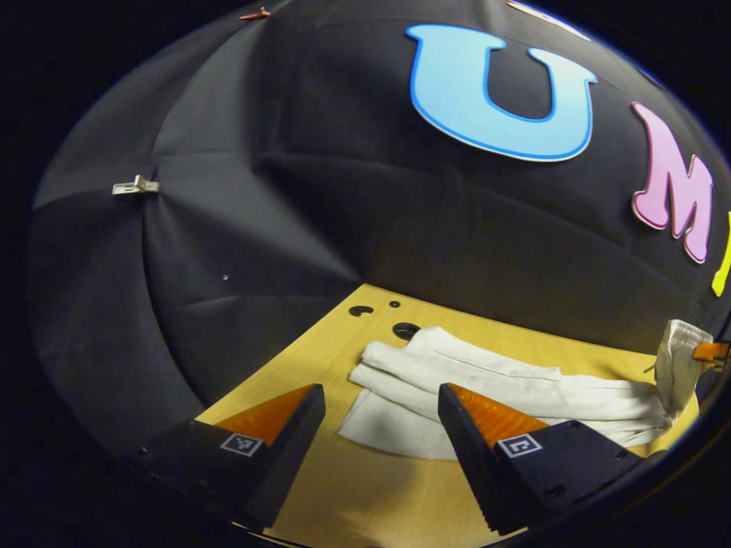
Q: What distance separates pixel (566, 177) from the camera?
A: 23.7 cm
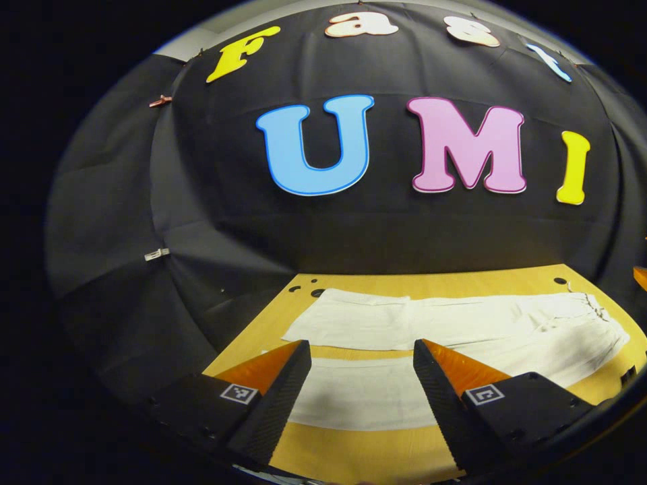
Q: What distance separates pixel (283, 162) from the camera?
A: 55.1 cm
